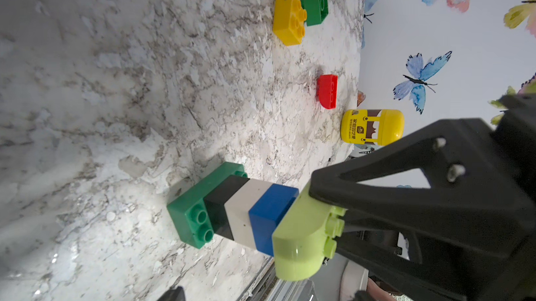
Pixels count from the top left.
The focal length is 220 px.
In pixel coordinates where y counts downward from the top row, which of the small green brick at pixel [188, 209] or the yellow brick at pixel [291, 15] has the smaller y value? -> The yellow brick
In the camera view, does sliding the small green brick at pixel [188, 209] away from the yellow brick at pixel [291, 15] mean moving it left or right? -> Left
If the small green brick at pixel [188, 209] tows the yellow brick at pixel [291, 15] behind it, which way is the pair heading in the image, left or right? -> Left
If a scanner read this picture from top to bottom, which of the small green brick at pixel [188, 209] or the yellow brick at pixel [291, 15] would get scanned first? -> The yellow brick
